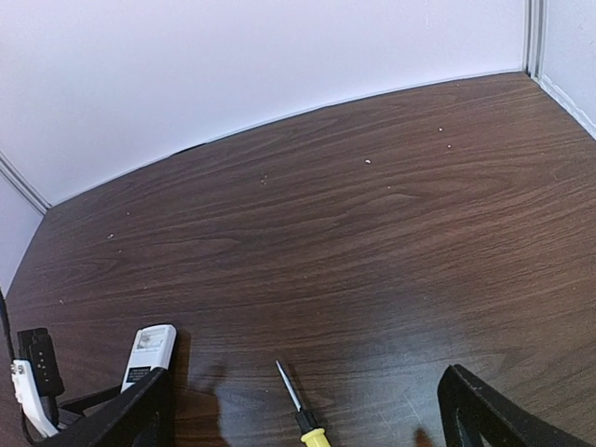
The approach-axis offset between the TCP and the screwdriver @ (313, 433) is 0.054 meters.
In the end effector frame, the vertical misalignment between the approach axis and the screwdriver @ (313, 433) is 0.131 meters down.
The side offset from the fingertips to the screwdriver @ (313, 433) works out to 0.006 meters right.
